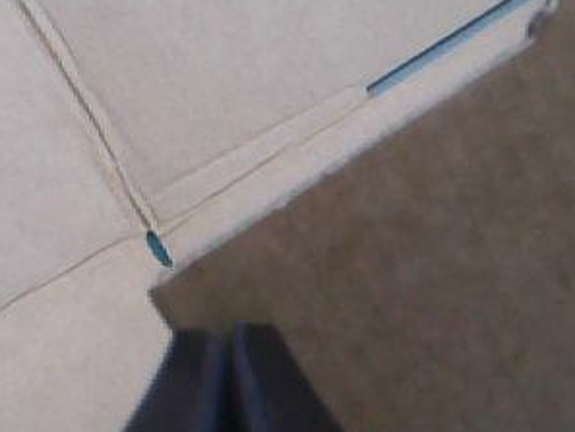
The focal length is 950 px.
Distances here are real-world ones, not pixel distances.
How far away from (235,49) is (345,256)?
242mm

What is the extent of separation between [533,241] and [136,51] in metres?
0.248

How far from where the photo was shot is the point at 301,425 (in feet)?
0.305

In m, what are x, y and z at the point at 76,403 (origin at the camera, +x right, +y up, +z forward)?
(-0.068, -0.060, 0.309)

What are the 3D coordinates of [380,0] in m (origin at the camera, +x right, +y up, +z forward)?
(0.034, 0.079, 0.352)

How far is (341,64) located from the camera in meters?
0.348

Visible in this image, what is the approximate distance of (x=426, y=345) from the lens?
0.416ft

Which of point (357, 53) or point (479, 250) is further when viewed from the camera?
point (357, 53)

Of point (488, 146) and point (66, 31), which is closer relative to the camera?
point (488, 146)

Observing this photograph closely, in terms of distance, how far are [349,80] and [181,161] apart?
0.223 feet

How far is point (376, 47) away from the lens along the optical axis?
349 millimetres

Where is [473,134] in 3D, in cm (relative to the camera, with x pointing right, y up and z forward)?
(2.2, 1.0, 11.5)

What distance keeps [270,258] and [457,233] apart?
0.024 m

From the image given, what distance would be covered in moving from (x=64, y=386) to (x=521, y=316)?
21.2 cm

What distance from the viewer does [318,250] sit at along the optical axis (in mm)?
116

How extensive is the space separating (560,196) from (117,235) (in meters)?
0.222

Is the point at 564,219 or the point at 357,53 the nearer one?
the point at 564,219

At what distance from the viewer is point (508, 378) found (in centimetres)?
13.3

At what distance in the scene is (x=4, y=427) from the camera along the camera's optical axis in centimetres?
30.7

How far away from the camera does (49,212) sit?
12.72 inches

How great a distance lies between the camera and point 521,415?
0.137 meters
